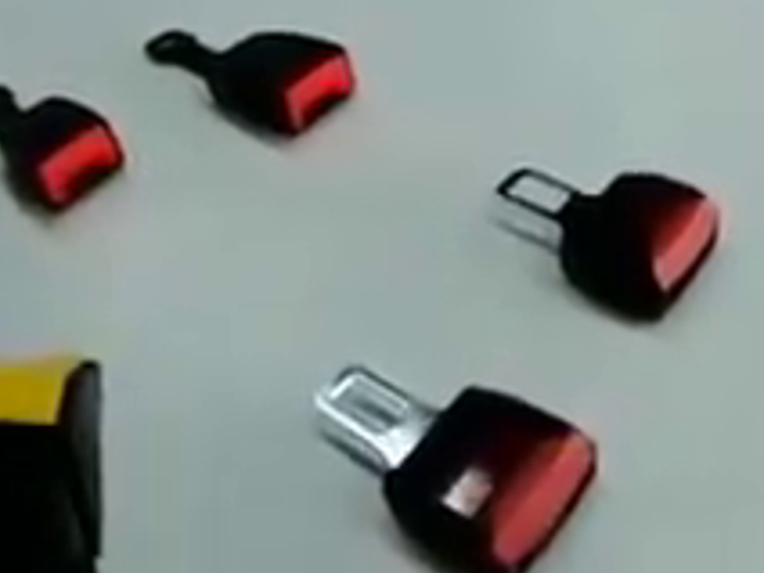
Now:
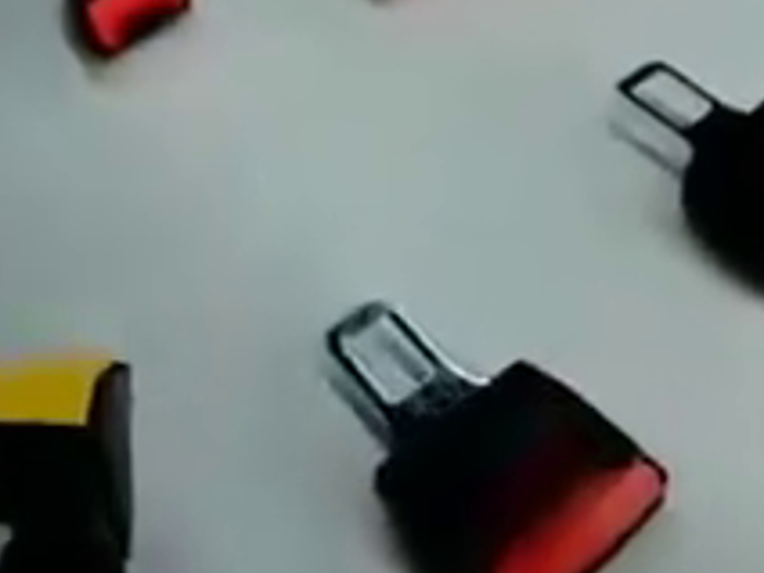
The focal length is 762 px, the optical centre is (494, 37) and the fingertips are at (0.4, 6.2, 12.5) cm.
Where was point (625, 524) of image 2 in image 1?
[574, 488]
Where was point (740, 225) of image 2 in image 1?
[607, 274]
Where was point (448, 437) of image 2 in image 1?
[431, 447]
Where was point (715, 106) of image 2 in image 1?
[573, 194]
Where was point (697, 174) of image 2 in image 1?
[568, 246]
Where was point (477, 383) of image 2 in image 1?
[441, 407]
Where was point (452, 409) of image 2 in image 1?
[426, 428]
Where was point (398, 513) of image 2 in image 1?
[400, 512]
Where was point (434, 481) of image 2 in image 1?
[426, 483]
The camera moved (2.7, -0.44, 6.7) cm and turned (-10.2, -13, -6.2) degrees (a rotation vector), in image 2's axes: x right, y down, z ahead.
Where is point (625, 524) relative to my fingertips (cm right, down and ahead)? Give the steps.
In image 1: (574, 488)
Lens distortion: large, but it mostly cancels out here
Without the rotation = (574, 488) rotated by (10.2, 13, 6.2) degrees = (700, 349)
Shift in y = 349 - 524 = -175 px
Pixels from centre = 349 - 37 = 312 px
Depth = (focal length * move down - pixels from centre * move ahead) / shift = (762 * (-0.44) - 312 * 6.7) / (-175) = (-335.28 - 2090.4) / (-175) = -2425.68 / (-175) = 13.9 cm
Right of the camera: about 2.8 cm
Down from the camera: about 10.6 cm
Offset = (right, down, depth) - fingertips = (2.8, 10.6, 13.9) - (0.4, 6.2, 12.5) = (2.4, 4.4, 1.4) cm
If I closed now, would that point be between the fingertips? no
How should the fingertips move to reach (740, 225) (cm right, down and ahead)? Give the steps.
In image 1: (607, 274)
Lens distortion: large, but it mostly cancels out here
Without the rotation = (607, 274) rotated by (10.2, 13, 6.2) degrees = (764, 161)
Shift in y = 161 - 225 = -64 px
Pixels from centre = 161 - 37 = 124 px
Depth = (focal length * move down - pixels from centre * move ahead) / shift = (762 * (-0.44) - 124 * 6.7) / (-64) = (-335.28 - 830.8) / (-64) = -1166.08 / (-64) = 18.2 cm
Right of the camera: about 6.3 cm
Down from the camera: about 4.8 cm
Offset = (right, down, depth) - fingertips = (6.3, 4.8, 18.2) - (0.4, 6.2, 12.5) = (5.9, -1.4, 5.7) cm
If I closed now, would that point be between the fingertips? no
